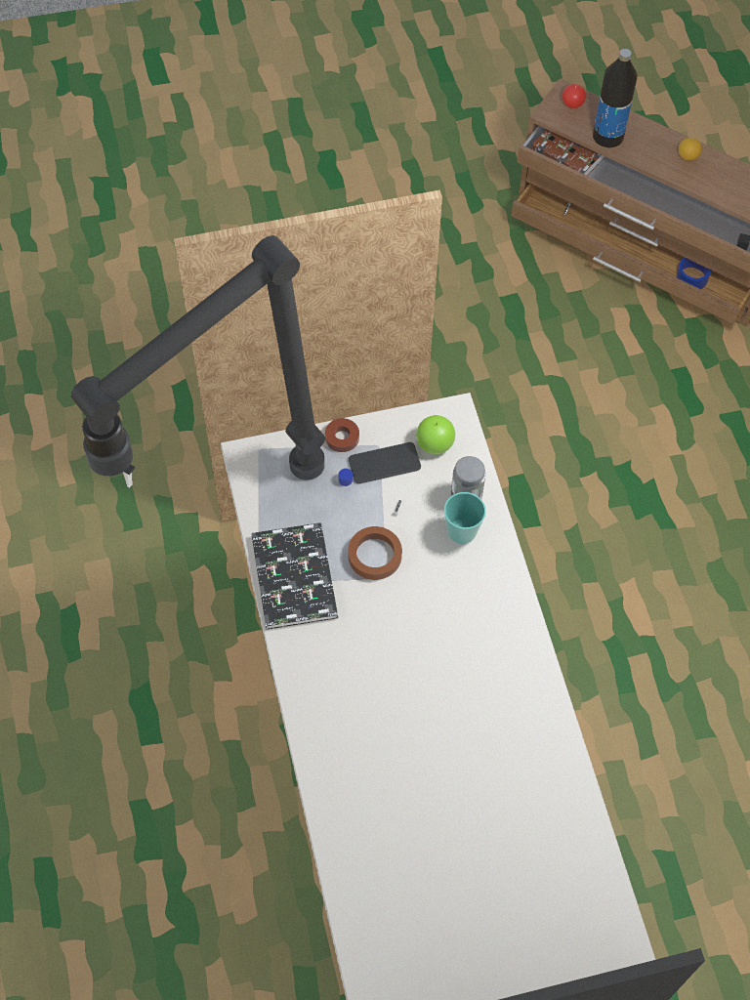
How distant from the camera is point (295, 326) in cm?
260.7

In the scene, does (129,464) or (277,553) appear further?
(277,553)

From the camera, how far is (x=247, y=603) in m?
3.94

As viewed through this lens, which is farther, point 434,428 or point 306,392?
point 434,428

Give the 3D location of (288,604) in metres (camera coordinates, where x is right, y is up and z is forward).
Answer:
(-0.168, -0.203, 2.911)

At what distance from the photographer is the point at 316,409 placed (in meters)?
3.68

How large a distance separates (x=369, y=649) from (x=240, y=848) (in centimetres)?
97.8

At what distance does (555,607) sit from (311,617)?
1208mm

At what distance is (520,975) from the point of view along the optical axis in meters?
2.59

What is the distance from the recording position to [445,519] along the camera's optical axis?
294.1 cm

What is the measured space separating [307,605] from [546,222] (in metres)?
1.91

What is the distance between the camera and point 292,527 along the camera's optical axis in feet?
9.82

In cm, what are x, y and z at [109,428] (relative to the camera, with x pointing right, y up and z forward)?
(-43.9, 11.9, 247.3)

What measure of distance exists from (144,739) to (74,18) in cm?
256.1

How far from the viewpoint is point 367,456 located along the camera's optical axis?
3084mm

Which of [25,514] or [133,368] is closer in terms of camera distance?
[133,368]

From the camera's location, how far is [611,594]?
396.6 centimetres
